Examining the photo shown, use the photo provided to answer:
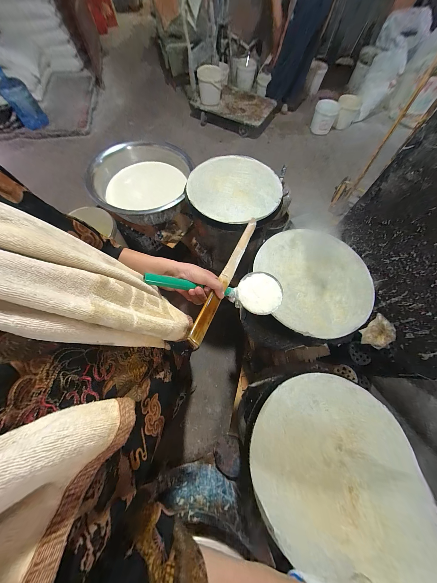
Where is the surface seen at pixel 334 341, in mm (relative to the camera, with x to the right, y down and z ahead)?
(311, 132, 509)

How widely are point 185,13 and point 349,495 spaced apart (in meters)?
2.007

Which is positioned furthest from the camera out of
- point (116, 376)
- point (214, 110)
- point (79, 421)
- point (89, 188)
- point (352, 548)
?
point (214, 110)

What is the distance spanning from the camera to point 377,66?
39.44 inches

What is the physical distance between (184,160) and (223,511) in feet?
4.210

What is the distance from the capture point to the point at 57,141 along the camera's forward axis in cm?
145.3

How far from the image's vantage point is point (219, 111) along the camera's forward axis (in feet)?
6.321

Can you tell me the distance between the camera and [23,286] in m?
0.136

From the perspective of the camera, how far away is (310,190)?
1449 mm

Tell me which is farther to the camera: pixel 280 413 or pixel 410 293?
pixel 410 293

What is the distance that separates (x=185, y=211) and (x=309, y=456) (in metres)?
1.008

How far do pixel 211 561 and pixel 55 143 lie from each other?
2.282 metres

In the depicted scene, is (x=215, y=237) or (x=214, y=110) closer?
(x=215, y=237)

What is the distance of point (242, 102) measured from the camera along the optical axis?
6.017 ft

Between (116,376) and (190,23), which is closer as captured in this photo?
(116,376)

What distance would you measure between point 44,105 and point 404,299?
95.85 inches

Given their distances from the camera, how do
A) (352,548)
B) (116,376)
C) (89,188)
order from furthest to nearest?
(89,188) > (352,548) > (116,376)

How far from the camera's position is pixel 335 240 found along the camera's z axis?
596 millimetres

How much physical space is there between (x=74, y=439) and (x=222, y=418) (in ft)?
3.757

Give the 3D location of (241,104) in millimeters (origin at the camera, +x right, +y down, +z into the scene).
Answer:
(224, -1828, 1864)

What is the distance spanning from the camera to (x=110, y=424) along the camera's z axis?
5.86 inches

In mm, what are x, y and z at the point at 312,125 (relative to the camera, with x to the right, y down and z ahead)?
(744, -1309, 1500)

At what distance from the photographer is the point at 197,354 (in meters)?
1.195
